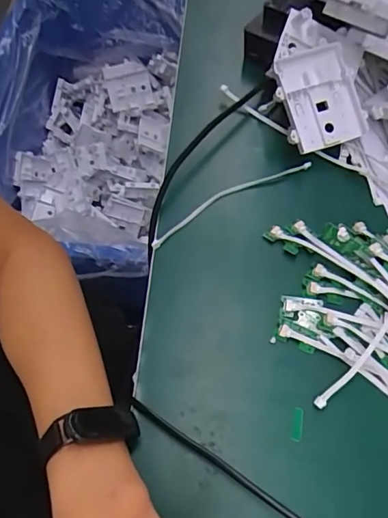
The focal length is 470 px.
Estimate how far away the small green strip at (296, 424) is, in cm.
31.9
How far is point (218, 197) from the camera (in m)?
0.41
